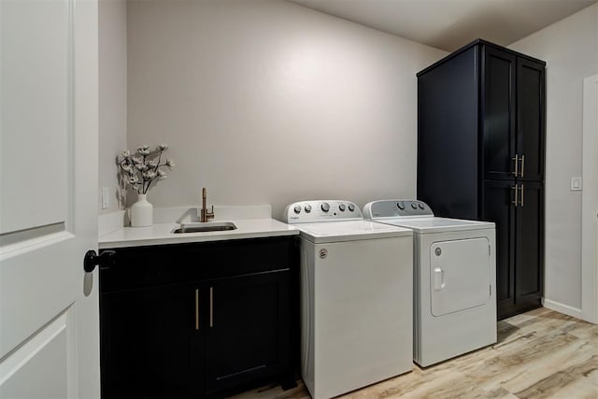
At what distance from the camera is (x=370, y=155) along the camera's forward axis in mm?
2496

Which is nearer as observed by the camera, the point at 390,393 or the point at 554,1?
the point at 390,393

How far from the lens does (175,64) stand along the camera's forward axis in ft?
5.98

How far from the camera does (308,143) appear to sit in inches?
88.0

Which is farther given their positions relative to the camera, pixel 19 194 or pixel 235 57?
pixel 235 57

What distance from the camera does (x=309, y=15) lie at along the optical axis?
2.22 meters

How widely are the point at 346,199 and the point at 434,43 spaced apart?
75.8 inches

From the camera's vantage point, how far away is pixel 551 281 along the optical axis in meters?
2.44

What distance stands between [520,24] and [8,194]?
3637 mm

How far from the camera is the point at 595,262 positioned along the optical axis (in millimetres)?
2168

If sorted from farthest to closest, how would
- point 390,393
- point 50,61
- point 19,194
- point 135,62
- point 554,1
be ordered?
point 554,1
point 135,62
point 390,393
point 50,61
point 19,194

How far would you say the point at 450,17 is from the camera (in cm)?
230

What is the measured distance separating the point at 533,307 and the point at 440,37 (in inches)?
109

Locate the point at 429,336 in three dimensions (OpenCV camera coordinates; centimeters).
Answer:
(83, 88, 166)

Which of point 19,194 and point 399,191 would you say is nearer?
point 19,194

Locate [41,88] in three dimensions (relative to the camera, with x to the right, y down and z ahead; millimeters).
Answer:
(-540, -233, 542)

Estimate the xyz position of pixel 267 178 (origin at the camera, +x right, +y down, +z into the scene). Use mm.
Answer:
(-253, -166, 2092)

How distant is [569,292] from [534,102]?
5.74ft

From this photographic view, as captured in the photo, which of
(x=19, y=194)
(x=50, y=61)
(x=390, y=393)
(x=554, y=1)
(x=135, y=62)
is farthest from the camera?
(x=554, y=1)

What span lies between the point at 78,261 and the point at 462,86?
272cm

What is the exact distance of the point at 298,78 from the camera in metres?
2.18

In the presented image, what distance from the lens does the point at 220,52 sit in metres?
1.94

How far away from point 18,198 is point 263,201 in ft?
5.32
